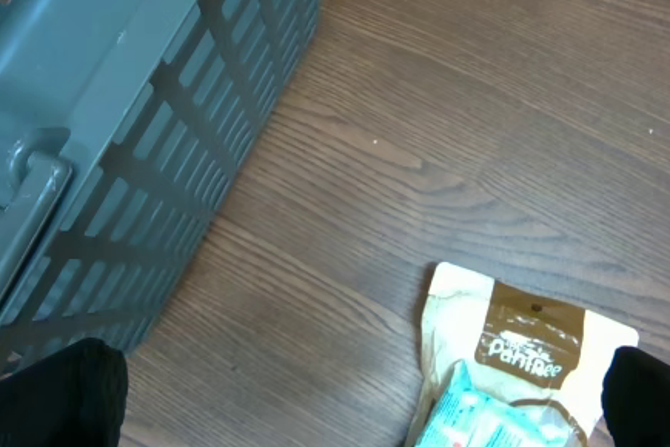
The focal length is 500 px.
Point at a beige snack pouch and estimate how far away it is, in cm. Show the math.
Location: (530, 346)
Opposite edges: (423, 363), (597, 421)
Span in the image = sqrt((597 - 423)**2 + (421 - 363)**2) = 183 px
Physical span ~ 12.8 cm
Depth = focal length * physical span / span in the image = 500 * 12.8 / 183 = 35.0 cm
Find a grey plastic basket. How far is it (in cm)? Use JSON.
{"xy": [88, 37], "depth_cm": 42.7}
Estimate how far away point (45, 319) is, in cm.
21.2
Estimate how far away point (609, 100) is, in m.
0.436
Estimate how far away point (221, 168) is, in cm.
34.7
